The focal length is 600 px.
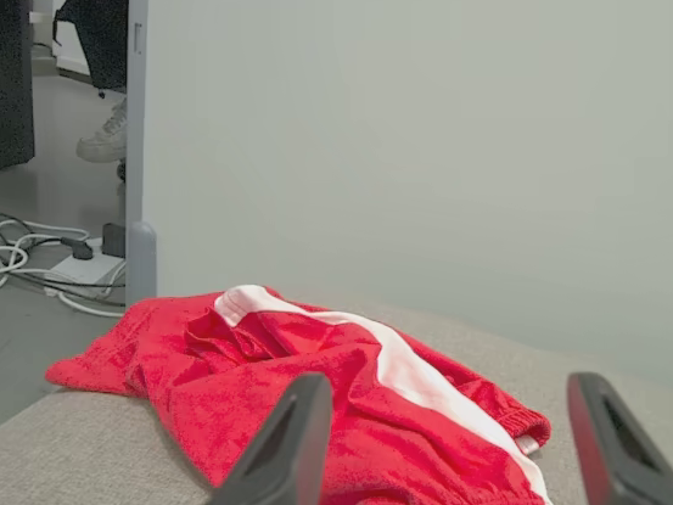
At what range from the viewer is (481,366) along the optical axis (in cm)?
44.0

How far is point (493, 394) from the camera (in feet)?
1.134

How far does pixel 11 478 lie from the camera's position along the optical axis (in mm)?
296

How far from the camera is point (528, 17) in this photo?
0.705m

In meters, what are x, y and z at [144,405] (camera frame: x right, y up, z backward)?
(-0.108, -0.088, -0.357)

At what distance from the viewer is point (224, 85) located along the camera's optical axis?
88.6 centimetres

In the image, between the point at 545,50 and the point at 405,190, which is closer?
the point at 545,50

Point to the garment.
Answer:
[341,420]

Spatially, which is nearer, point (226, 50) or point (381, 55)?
point (381, 55)

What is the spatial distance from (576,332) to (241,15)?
0.598 m

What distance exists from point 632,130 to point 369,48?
1.104ft

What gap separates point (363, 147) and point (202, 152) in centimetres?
24.2

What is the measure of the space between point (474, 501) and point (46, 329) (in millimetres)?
1120

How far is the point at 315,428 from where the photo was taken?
0.095 m

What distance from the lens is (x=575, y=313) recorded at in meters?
0.758

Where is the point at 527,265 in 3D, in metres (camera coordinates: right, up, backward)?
(0.250, -0.015, -0.771)

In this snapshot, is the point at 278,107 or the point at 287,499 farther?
the point at 278,107

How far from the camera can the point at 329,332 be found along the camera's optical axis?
37.4 cm
